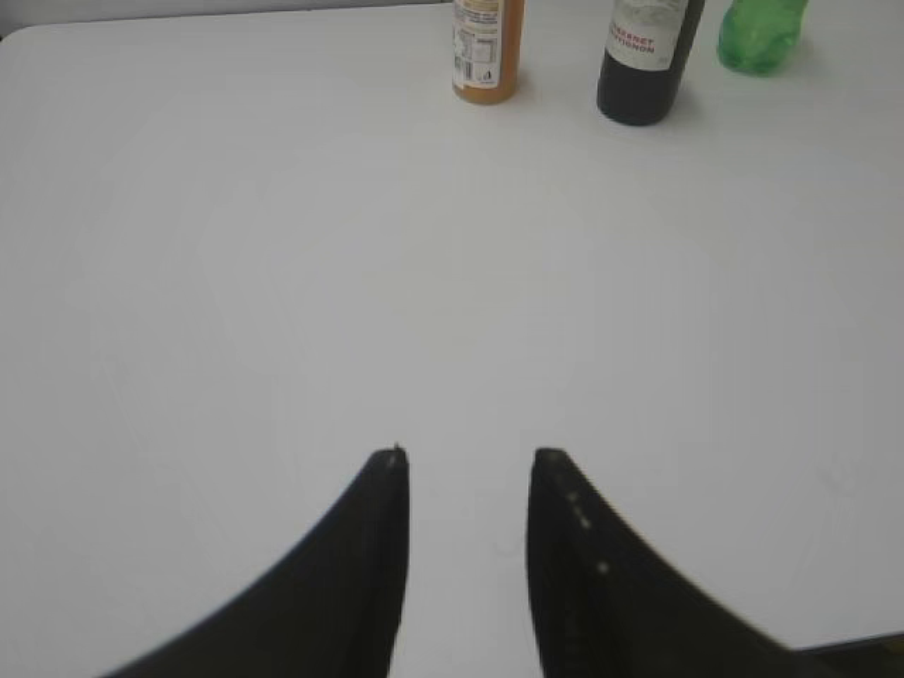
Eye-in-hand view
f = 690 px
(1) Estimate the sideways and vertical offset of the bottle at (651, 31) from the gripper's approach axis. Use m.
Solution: 0.115 meters right and 0.088 meters up.
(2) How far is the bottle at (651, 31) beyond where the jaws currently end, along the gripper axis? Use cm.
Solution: Roughly 35.9 centimeters.
